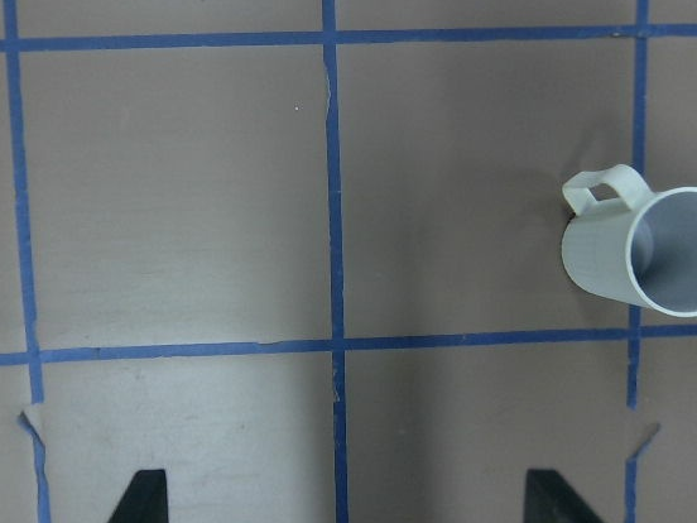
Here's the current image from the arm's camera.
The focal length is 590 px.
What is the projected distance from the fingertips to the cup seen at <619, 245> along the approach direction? 0.23 metres
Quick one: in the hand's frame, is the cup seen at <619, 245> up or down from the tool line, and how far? up by 0.05 metres
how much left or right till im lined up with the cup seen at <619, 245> right by 0.20 metres
